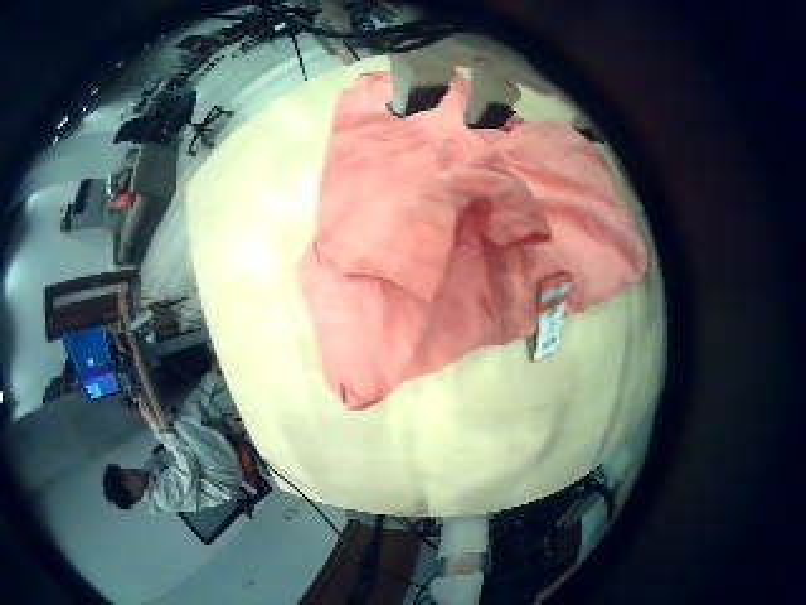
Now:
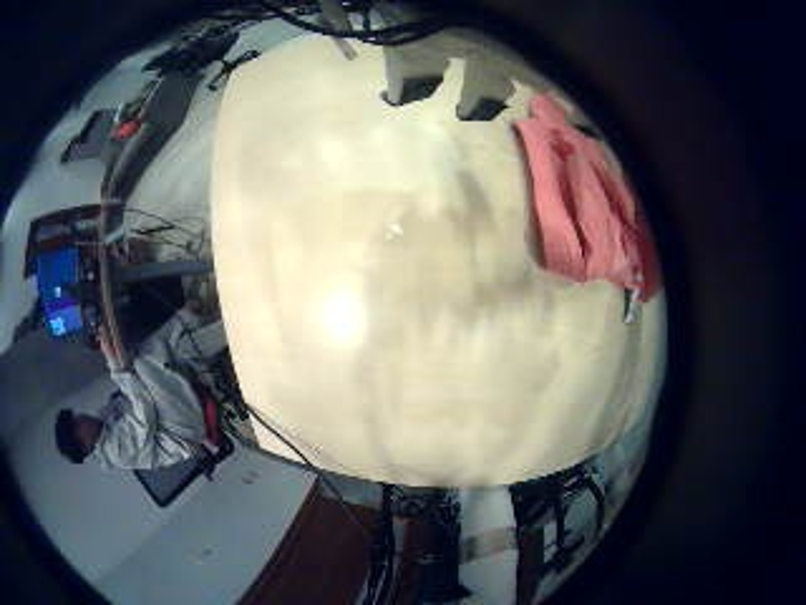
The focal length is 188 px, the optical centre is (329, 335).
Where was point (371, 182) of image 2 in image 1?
[293, 328]
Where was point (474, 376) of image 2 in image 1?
[396, 446]
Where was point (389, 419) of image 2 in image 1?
[349, 471]
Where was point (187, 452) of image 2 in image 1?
[228, 495]
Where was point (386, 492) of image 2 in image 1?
[379, 522]
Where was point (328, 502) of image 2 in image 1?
[367, 530]
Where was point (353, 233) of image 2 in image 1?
[292, 363]
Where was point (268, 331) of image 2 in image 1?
[263, 416]
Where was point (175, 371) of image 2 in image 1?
[210, 428]
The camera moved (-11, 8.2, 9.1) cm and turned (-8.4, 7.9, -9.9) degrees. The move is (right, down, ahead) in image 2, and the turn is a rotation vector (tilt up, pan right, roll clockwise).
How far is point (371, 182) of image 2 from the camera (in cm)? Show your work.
Same point in image 1: (293, 328)
Lens distortion: too large to triangulate
Estimated depth ≈ 13.5 cm
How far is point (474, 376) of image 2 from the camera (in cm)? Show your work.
Same point in image 1: (396, 446)
Lens distortion: too large to triangulate
Estimated depth ≈ 15.4 cm
